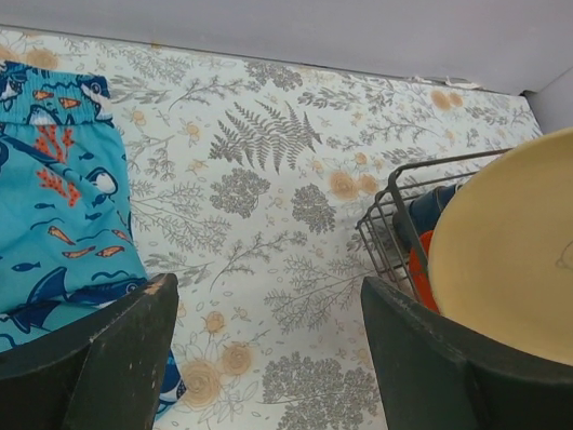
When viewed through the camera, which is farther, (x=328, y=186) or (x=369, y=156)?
(x=369, y=156)

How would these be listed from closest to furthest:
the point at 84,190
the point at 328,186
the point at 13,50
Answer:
1. the point at 84,190
2. the point at 13,50
3. the point at 328,186

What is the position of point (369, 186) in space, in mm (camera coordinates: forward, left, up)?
(550, -106, 36)

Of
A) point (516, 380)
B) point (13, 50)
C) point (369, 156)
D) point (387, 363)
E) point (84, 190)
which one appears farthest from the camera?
point (369, 156)

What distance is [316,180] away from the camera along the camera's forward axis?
0.513 metres

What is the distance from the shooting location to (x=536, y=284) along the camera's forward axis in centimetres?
29.7

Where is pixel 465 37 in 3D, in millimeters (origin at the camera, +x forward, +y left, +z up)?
(666, -274, 272)

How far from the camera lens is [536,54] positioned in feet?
2.493

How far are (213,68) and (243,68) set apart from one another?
42 millimetres

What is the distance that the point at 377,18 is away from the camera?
0.575m

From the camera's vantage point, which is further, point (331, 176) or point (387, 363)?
point (331, 176)

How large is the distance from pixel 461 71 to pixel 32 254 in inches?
28.47

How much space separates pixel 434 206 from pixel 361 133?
175 mm

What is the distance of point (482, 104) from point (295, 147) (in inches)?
16.73

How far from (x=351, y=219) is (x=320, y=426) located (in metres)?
0.233

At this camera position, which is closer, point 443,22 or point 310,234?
point 310,234

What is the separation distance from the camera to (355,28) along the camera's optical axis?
1.907ft

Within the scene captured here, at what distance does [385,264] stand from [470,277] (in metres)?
0.189

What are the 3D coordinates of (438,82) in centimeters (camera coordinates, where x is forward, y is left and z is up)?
(73.7, -25.8, 22.5)

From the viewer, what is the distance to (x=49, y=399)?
63 millimetres

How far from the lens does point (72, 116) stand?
377 millimetres

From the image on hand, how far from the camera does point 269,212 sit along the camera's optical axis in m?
0.465

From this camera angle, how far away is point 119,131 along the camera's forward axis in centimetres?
42.3
